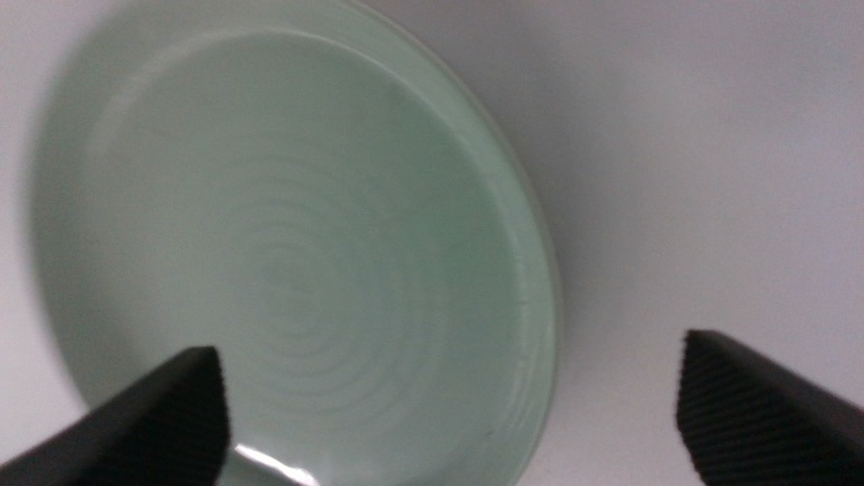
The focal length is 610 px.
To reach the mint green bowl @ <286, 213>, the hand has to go left.
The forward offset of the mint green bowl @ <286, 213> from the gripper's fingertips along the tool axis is 10.4 centimeters.
